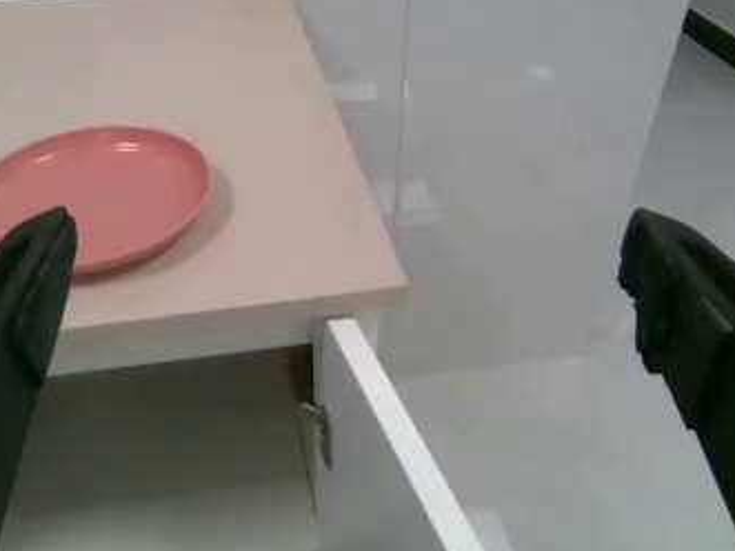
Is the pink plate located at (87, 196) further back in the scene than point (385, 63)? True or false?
false

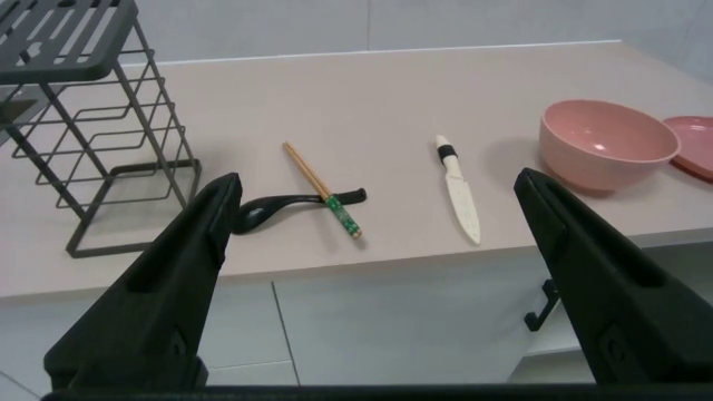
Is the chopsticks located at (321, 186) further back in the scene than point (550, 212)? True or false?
true

